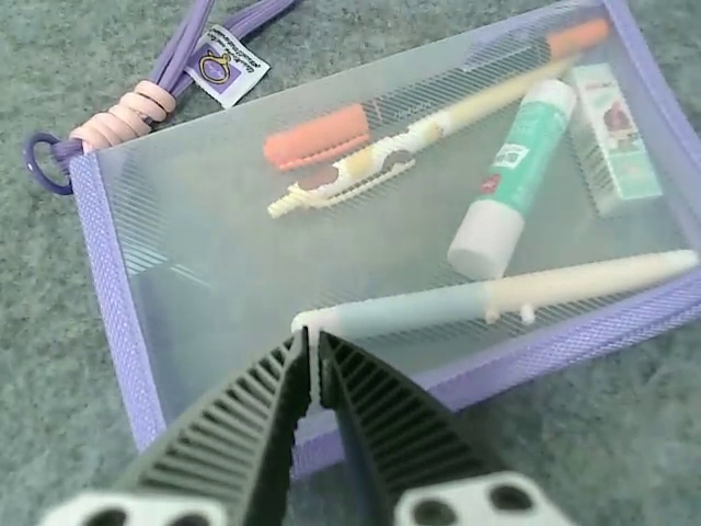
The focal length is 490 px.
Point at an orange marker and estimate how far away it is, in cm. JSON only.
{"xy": [319, 134], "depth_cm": 19.3}
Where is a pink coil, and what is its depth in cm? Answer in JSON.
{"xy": [122, 115], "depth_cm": 19.5}
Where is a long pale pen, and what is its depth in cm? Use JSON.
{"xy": [493, 301], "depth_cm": 16.4}
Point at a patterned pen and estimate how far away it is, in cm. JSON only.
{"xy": [416, 136], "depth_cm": 19.6}
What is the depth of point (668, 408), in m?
0.164
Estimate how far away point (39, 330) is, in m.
0.168
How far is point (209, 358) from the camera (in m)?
0.164
